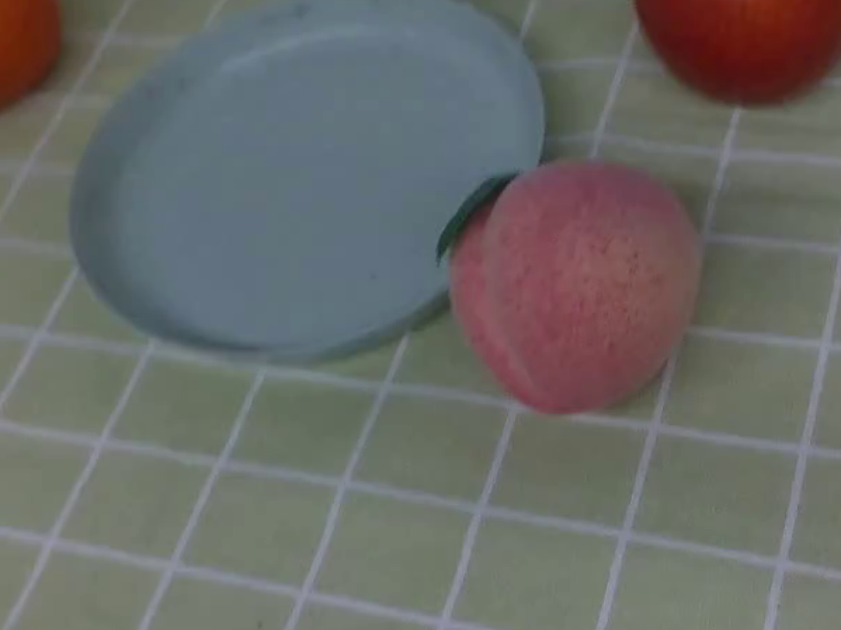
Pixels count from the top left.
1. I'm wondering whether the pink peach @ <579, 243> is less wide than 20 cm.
yes
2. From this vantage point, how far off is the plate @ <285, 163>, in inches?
Looks like 19.7 in.
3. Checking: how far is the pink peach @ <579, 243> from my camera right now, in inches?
Looks like 14.3 in.
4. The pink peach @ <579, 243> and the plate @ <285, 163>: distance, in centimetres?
Straight line: 18.1 cm.
